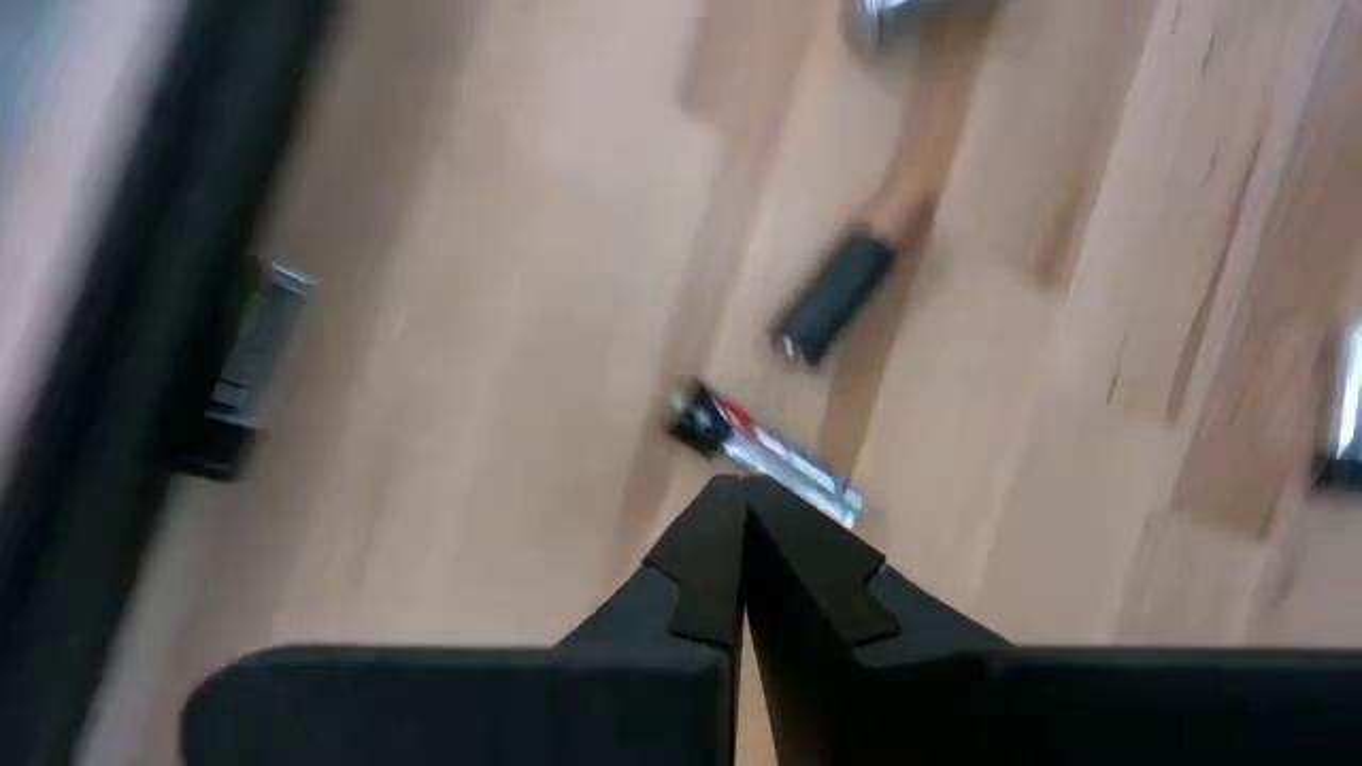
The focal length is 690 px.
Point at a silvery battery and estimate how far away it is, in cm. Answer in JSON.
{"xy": [771, 445], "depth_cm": 15.5}
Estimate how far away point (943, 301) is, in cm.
16.6
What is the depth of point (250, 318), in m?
0.13
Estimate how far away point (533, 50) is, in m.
0.14
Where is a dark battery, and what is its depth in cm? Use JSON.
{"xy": [837, 298], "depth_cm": 14.9}
